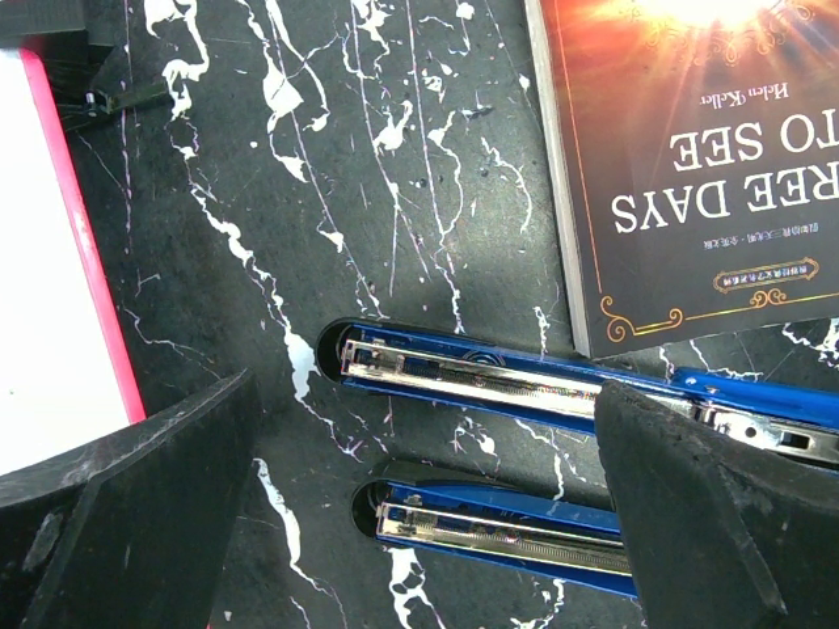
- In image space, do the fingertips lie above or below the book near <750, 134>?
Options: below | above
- below
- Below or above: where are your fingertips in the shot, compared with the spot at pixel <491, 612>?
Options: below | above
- above
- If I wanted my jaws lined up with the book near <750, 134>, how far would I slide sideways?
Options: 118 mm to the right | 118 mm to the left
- 118 mm to the right
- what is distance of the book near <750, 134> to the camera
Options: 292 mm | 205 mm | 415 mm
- 205 mm
